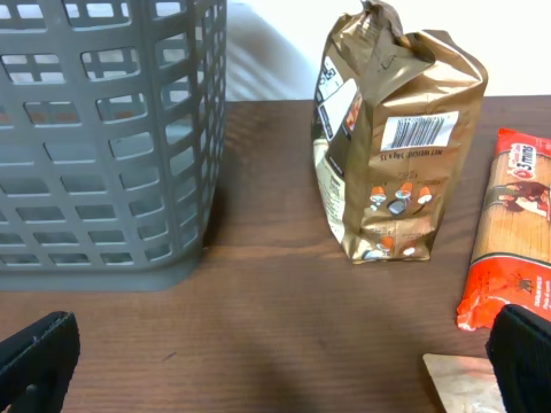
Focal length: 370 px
farther from camera (the point at <258, 270> vs the point at <330, 77>):
the point at <330, 77>
lens-to-point at <219, 155> distance:
38.5 cm
the point at <542, 119> depth estimate:
53.8 cm
the point at <512, 174> to the point at <219, 155> dist:
29.7 cm
the point at <473, 26> camera distance:
54.2 cm
